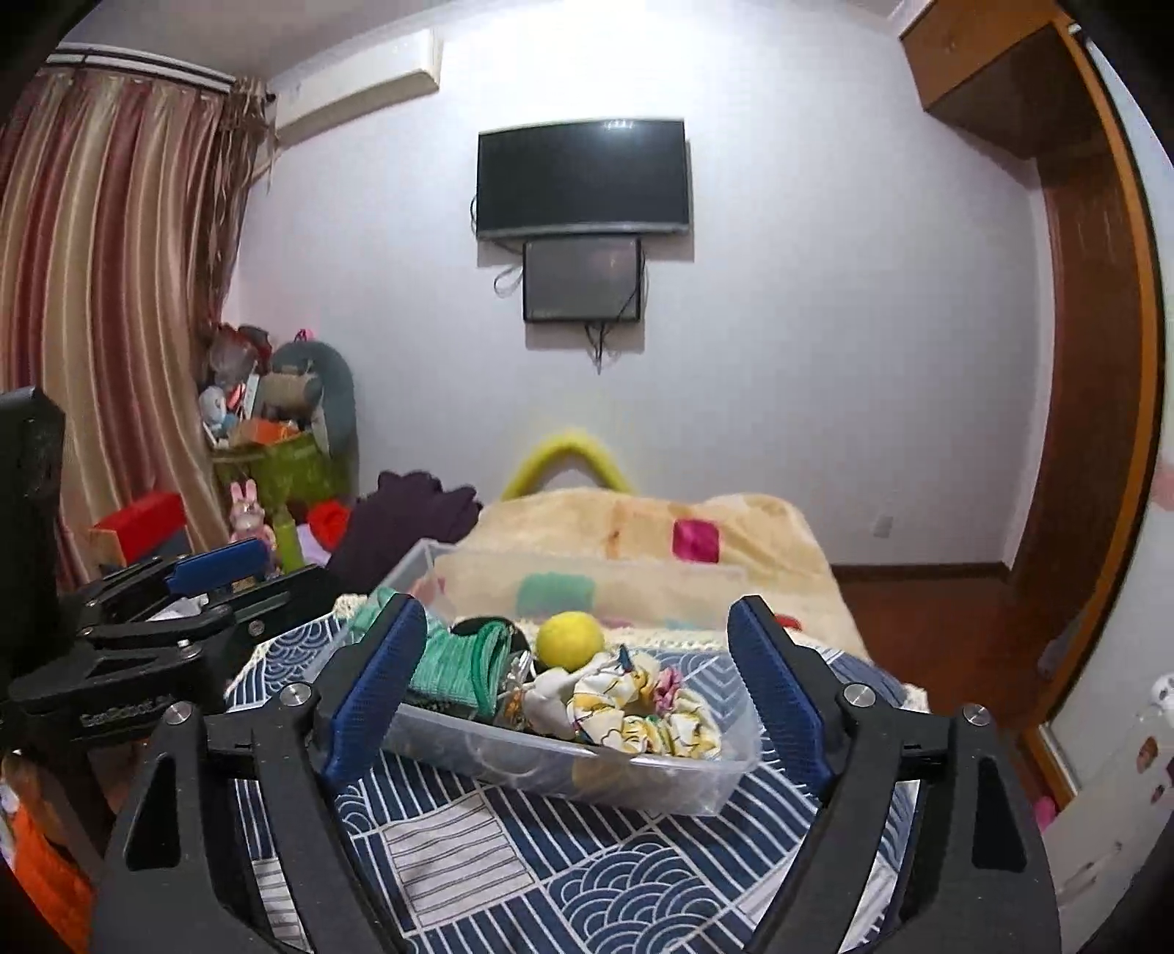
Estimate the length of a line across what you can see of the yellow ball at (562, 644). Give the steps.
Actual size ≈ 4.6 cm
Opposite edges: (542, 662), (594, 619)
Apparent size = sqrt((594 - 542)^2 + (662 - 619)^2) = 67 px
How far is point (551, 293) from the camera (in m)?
1.41
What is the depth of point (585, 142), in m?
1.22
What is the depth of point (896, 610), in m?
1.41
